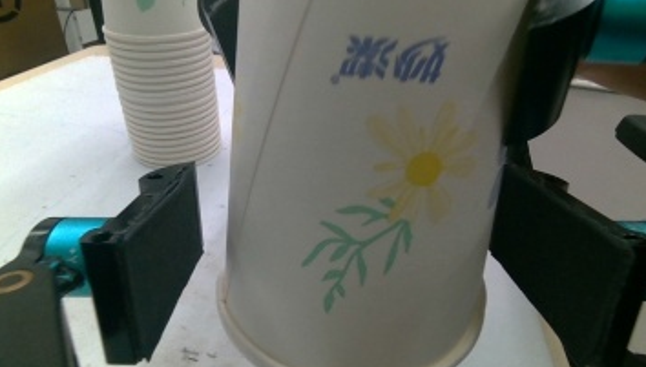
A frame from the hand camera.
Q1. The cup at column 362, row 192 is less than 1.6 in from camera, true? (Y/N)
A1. N

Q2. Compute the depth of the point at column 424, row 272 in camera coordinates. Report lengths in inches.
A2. Maybe 2.7 in.

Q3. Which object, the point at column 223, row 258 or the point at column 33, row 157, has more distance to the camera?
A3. The point at column 33, row 157 is further away.

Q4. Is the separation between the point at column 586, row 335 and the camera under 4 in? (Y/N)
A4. Y

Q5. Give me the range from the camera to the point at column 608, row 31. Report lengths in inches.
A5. Maybe 2.6 in.

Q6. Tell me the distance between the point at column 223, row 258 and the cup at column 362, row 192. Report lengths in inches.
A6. Roughly 7.2 in in a straight line.

